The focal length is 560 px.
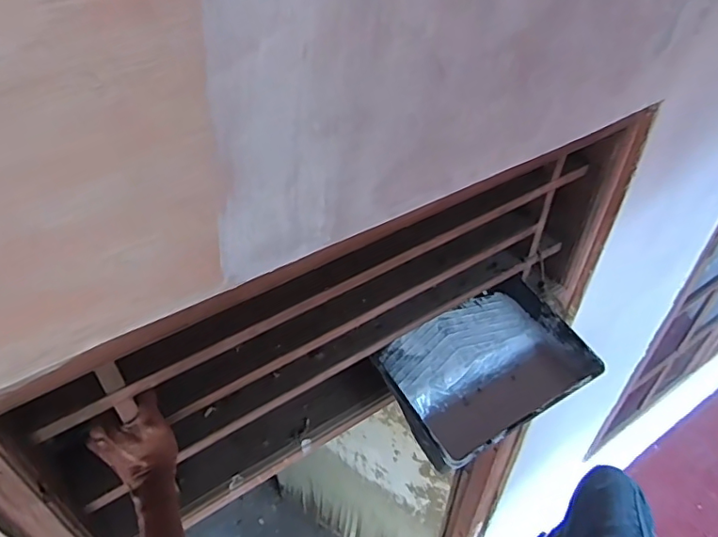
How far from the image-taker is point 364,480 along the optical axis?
1880 mm

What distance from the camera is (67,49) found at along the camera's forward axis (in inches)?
10.97

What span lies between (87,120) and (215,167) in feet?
0.275

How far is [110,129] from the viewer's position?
317mm

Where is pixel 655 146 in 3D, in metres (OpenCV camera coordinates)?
(0.636, -0.262, 1.196)

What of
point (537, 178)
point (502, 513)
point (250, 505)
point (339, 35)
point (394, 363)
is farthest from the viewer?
point (250, 505)

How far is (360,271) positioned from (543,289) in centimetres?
37.5

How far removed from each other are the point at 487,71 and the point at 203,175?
0.829 feet

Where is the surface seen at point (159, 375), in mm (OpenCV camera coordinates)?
(-186, 100, 520)

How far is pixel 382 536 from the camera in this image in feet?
6.938

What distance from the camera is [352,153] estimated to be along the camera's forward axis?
0.433m

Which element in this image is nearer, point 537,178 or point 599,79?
point 599,79

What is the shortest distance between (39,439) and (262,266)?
245mm

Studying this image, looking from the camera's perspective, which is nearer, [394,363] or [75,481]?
[75,481]

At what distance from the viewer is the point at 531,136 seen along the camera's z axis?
0.561 meters

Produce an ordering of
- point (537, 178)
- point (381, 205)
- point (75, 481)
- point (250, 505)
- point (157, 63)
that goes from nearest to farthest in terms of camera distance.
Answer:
point (157, 63)
point (381, 205)
point (75, 481)
point (537, 178)
point (250, 505)

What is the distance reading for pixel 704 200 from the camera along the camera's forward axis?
1.198 m

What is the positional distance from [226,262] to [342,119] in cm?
13.7

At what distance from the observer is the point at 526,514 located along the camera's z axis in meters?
2.012

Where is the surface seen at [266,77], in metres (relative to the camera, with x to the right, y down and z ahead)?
(-0.058, -0.120, 0.352)

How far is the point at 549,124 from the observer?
568mm

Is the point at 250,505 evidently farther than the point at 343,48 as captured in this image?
Yes

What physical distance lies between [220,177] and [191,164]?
0.075 feet
